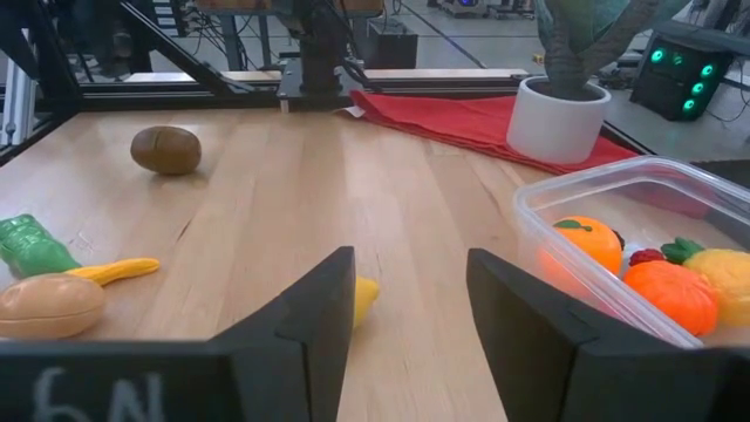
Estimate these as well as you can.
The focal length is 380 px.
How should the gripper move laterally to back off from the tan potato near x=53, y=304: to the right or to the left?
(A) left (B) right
B
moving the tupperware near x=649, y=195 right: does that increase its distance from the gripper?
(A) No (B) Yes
B
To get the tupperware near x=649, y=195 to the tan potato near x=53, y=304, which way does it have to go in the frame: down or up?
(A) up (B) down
B
